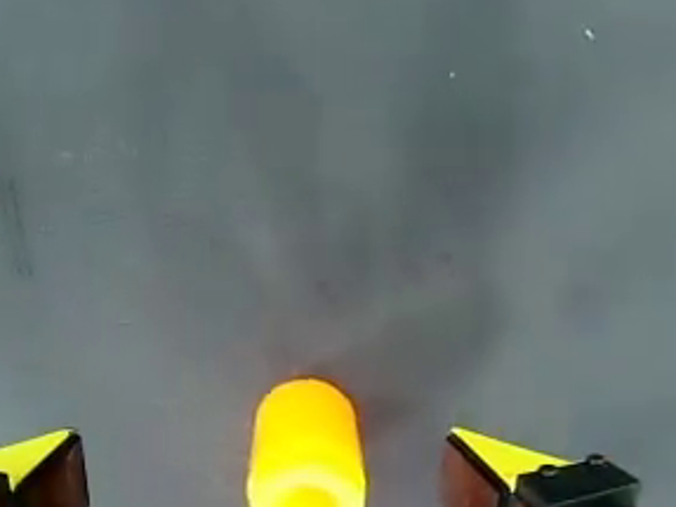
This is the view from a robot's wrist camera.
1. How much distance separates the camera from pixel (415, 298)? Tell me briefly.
Estimated at 14.8 centimetres.
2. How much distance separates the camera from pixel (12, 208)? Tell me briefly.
Estimated at 14.0 centimetres.
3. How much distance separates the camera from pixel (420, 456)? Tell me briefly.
Estimated at 15.1 centimetres.
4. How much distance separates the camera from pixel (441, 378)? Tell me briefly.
Estimated at 15.0 centimetres.
